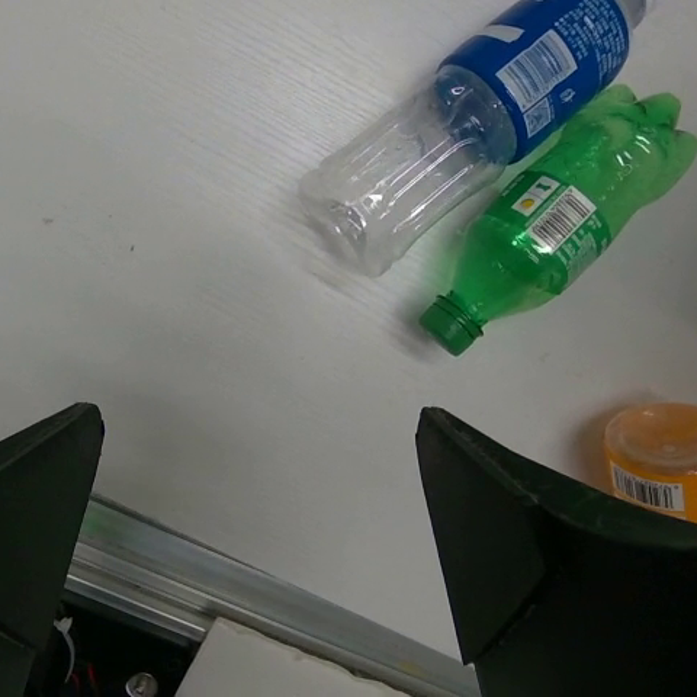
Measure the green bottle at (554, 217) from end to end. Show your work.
Real size: about 16.1 cm
Edge pixels: (432, 334), (678, 100)
Apparent size = sqrt((678 - 432)^2 + (334 - 100)^2) = 340 px
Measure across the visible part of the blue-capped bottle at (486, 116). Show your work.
Real size: about 6.1 cm
Edge pixels: (443, 64), (522, 159)
Apparent size = sqrt((522 - 443)^2 + (159 - 64)^2) = 124 px
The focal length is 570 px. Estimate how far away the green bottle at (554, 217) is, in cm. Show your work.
Distance from the camera = focal length * real size / apparent size = 570 * 16.1 / 340 = 27.0 cm
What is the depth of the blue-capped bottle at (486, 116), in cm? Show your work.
Distance from the camera = focal length * real size / apparent size = 570 * 6.1 / 124 = 28.0 cm
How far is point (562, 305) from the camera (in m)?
0.341
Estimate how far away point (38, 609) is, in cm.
11.3
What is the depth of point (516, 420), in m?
0.352
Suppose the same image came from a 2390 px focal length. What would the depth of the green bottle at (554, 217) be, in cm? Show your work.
Distance from the camera = focal length * real size / apparent size = 2390 * 16.1 / 340 = 113.2 cm
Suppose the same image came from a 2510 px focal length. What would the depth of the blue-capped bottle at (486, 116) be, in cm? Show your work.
Distance from the camera = focal length * real size / apparent size = 2510 * 6.1 / 124 = 123.5 cm
